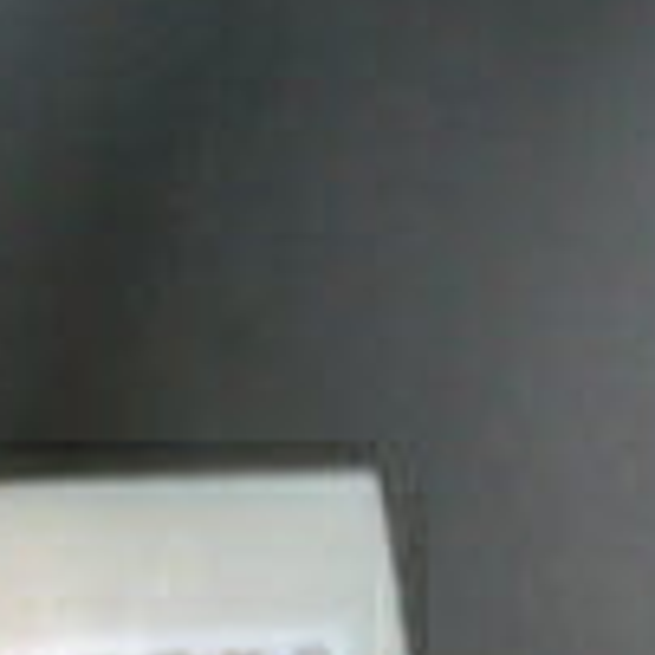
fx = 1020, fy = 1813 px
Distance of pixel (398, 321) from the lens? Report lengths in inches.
4.9 inches, roughly.
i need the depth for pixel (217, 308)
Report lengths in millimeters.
About 123 millimeters.
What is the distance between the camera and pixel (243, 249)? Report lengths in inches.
Pixel (243, 249) sits about 4.8 inches away.
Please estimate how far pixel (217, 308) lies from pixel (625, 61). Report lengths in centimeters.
Best guess: 4.9 centimeters.
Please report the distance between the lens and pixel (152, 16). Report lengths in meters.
I'd estimate 0.116 meters.
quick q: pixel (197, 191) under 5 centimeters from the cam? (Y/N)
N
